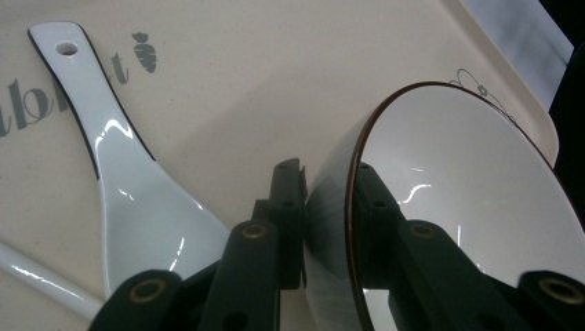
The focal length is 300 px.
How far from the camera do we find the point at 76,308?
9.4 cm

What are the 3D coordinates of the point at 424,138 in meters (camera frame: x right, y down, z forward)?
(0.051, -0.011, 0.116)

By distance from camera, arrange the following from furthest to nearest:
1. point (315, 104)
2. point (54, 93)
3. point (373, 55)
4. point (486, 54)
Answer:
point (486, 54)
point (373, 55)
point (315, 104)
point (54, 93)

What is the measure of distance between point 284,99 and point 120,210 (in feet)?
0.305

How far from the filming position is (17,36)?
0.112m

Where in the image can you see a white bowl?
(471, 207)

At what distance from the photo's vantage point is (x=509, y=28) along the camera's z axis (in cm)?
32.2

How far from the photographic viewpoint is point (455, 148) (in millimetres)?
114

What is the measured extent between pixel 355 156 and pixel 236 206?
6.9 cm

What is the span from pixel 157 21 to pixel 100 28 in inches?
0.97

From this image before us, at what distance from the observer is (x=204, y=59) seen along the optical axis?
14.4 centimetres

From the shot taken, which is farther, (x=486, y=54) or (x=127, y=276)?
(x=486, y=54)

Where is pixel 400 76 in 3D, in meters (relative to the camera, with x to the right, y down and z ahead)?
(0.075, -0.062, 0.208)

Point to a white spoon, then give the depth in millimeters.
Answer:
(140,200), 95 millimeters

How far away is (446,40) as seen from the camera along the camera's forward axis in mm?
250

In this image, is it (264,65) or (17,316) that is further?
(264,65)

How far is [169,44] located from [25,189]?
0.082 m

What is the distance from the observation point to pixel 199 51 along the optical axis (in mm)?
144

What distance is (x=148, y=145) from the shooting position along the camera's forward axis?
0.395 ft
